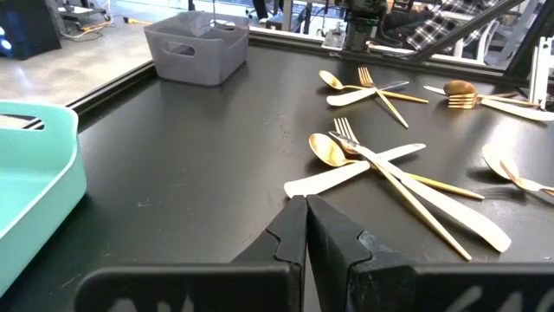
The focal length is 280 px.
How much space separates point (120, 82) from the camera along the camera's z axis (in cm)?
44.6

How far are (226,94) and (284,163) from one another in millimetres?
206

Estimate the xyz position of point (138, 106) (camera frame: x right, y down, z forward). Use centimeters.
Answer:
(-21.7, -8.0, 42.7)

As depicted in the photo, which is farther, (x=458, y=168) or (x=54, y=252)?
(x=458, y=168)

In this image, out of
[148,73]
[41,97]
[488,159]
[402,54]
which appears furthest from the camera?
[41,97]

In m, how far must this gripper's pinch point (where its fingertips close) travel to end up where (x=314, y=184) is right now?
0.197

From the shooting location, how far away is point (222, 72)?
496 mm

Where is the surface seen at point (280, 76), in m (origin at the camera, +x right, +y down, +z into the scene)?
(0.002, -0.164, 0.563)

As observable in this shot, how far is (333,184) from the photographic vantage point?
31.0 cm

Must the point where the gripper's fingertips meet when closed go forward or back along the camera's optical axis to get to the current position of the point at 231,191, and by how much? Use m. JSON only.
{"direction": "forward", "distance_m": 0.190}

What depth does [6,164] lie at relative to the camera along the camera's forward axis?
27.9 centimetres

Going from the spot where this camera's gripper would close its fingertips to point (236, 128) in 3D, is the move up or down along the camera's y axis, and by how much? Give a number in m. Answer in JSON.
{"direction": "up", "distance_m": 0.061}

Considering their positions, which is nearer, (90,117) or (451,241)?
(451,241)

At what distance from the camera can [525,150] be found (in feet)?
1.351

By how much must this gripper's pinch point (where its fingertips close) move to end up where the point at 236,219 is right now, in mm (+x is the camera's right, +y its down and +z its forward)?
(-51, 39, 160)

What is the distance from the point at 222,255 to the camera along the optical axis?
0.238 metres

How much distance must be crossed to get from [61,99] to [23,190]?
2305 millimetres

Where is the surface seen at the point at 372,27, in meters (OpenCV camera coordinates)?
(0.215, -0.304, 0.646)

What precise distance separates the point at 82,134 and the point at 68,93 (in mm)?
2300

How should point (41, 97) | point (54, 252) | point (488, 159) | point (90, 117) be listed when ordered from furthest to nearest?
point (41, 97) > point (90, 117) > point (488, 159) > point (54, 252)

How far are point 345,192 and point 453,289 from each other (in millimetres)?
281

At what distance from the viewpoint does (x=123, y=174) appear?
307mm

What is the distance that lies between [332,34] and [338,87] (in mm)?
297

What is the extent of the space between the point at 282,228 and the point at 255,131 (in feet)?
1.078

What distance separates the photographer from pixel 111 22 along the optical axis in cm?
368.8

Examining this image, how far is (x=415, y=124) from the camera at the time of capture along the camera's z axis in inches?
17.68
